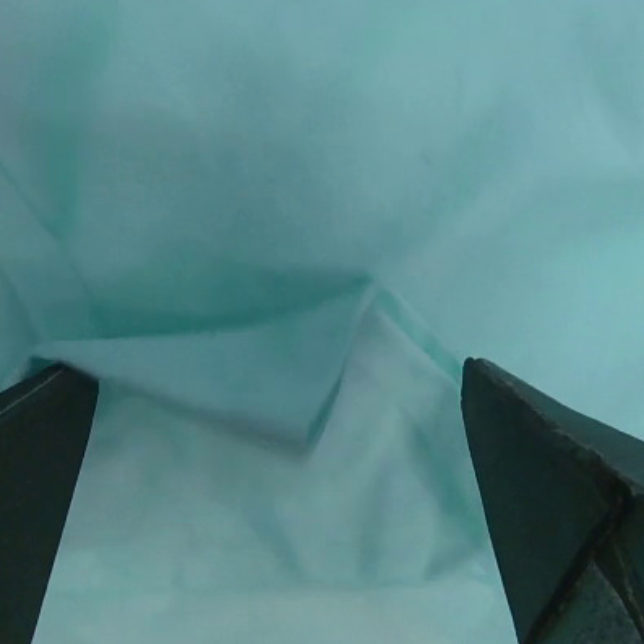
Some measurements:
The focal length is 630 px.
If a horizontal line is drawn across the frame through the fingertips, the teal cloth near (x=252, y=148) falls above it.
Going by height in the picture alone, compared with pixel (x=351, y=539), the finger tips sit higher.
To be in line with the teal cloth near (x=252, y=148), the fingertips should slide 7 millimeters left.
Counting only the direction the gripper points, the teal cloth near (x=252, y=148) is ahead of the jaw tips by 55 millimeters.
